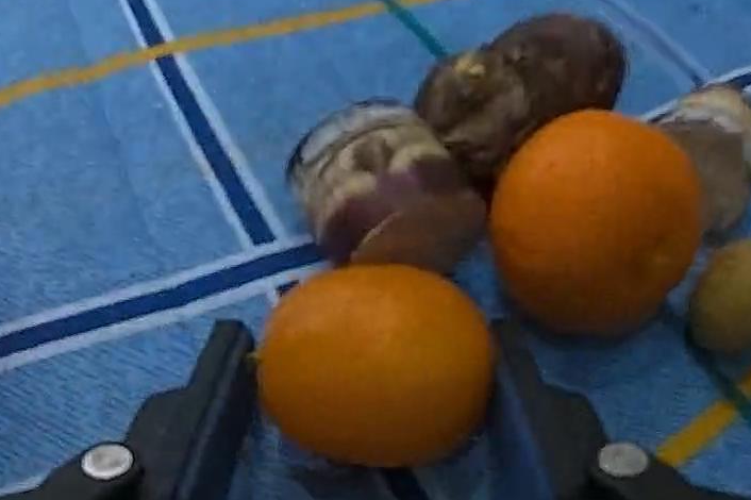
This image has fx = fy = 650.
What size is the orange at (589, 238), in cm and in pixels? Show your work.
Real size ≈ 4.5 cm
Edge pixels: (559, 330), (630, 118)
Apparent size = √((630 - 559)² + (330 - 118)²) = 224 px
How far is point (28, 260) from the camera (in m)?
0.14
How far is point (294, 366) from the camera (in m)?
0.10
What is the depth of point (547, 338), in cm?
13.6
